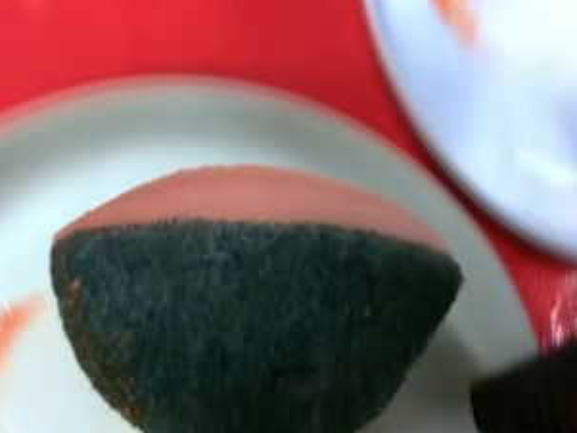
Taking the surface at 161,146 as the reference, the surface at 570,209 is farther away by 1.2 inches.
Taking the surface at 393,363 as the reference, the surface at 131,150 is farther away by 3.4 inches.
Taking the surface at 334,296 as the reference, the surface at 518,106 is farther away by 5.0 inches.
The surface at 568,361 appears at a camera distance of 5.8 inches.
